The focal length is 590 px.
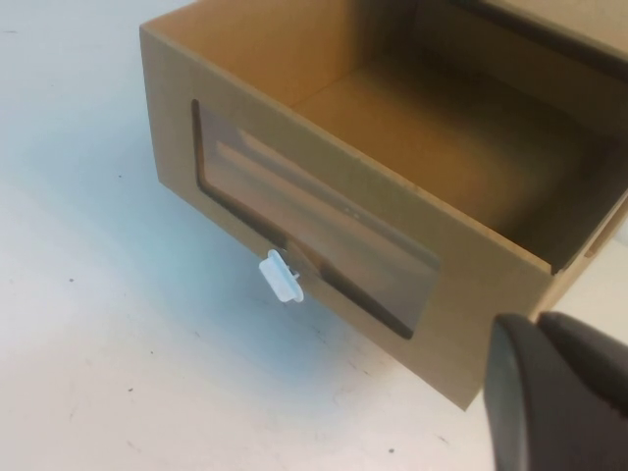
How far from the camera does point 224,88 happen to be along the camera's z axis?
334mm

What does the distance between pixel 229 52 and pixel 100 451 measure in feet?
0.952

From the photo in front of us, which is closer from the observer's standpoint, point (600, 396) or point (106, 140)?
point (600, 396)

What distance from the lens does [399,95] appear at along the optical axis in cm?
55.5

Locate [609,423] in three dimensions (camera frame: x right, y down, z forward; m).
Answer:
(0.038, 0.023, 0.075)

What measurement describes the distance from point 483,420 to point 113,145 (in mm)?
479

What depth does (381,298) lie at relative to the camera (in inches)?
13.85

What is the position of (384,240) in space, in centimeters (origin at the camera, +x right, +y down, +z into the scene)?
(4.3, -0.1, 32.5)

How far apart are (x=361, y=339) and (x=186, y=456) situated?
0.186m

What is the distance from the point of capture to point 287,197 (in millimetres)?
366

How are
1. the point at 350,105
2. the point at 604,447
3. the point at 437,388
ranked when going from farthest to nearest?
the point at 350,105, the point at 437,388, the point at 604,447

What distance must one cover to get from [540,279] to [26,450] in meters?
0.335

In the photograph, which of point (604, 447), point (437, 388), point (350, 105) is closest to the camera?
point (604, 447)

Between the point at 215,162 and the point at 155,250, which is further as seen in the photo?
the point at 155,250

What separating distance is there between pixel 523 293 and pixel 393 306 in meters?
0.091

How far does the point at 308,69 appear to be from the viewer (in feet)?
1.686

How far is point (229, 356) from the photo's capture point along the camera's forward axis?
0.481m

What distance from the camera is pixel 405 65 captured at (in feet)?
1.926

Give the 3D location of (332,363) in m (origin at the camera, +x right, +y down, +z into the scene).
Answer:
(0.022, 0.102, 0.499)

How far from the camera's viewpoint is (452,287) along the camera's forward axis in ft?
0.977

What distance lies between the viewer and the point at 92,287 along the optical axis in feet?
1.663

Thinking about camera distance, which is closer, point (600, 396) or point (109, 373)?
point (600, 396)

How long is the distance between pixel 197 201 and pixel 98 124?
0.337 metres
